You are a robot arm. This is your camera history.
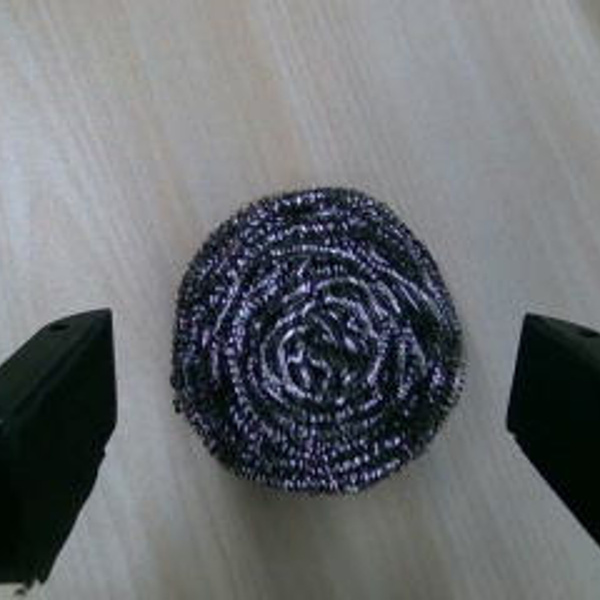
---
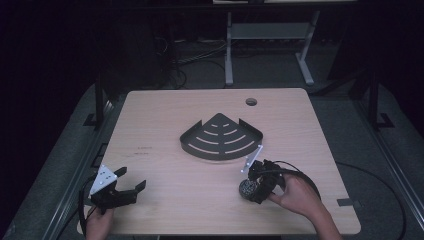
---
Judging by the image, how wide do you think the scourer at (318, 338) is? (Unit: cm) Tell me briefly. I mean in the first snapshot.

In reality, the scourer at (318, 338) is 5.5cm wide.

